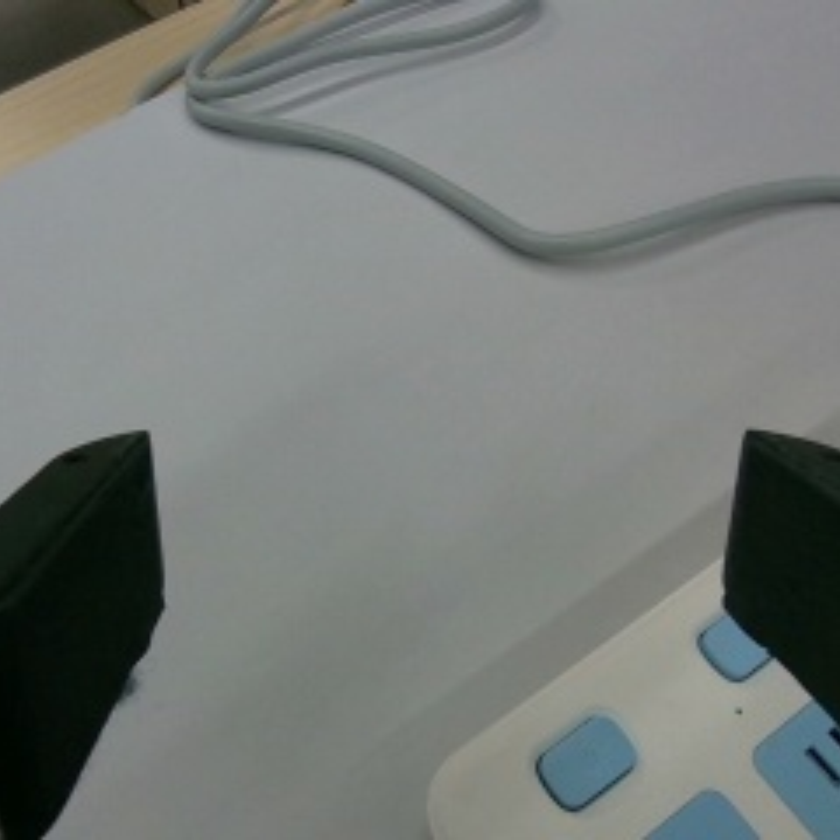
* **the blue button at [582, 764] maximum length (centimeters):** 2
